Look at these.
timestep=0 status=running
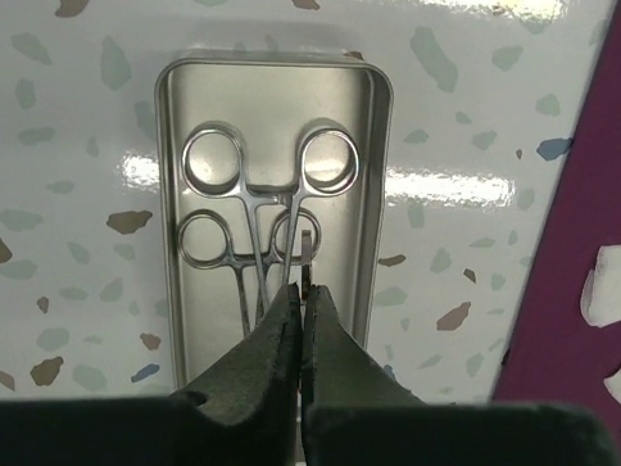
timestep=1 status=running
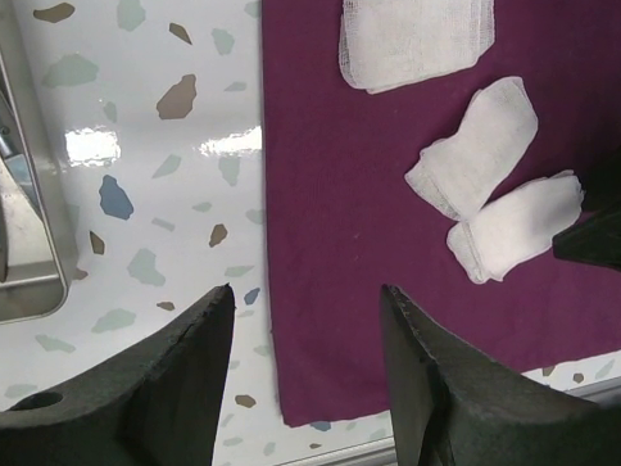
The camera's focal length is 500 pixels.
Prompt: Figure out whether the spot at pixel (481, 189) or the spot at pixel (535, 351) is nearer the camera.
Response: the spot at pixel (481, 189)

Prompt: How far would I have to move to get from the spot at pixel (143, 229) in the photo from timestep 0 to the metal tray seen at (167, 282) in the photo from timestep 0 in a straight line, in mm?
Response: 27 millimetres

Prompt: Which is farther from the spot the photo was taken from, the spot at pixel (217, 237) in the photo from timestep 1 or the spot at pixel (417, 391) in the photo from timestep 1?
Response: the spot at pixel (217, 237) in the photo from timestep 1

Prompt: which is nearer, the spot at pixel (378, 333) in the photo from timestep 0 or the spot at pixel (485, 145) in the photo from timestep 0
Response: the spot at pixel (485, 145) in the photo from timestep 0

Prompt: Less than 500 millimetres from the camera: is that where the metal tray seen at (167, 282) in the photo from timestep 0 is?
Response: yes

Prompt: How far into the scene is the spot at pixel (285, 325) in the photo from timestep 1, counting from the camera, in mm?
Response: 273 millimetres

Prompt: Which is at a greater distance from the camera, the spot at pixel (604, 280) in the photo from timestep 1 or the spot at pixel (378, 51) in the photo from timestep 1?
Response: the spot at pixel (604, 280) in the photo from timestep 1

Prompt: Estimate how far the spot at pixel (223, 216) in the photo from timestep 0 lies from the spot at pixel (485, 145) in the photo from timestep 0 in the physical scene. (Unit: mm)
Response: 126 millimetres

